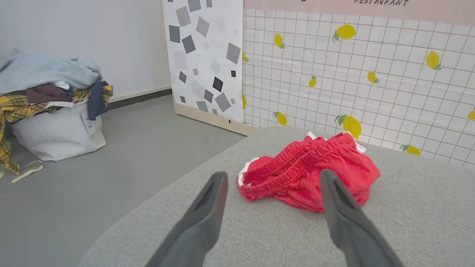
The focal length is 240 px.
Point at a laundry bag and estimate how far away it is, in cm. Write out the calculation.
Position in the image: (59, 134)
Edges: (53, 112), (66, 157)
Apparent size = sqrt((66 - 53)**2 + (157 - 112)**2) = 47 px
True size ~ 21.4 cm
Distance from the camera = focal length * true size / apparent size = 240 * 21.4 / 47 = 109.3 cm
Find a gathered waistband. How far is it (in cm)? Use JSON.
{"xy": [295, 158], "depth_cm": 31.6}
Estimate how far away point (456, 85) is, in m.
0.767
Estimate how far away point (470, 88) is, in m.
0.751
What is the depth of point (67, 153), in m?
1.084
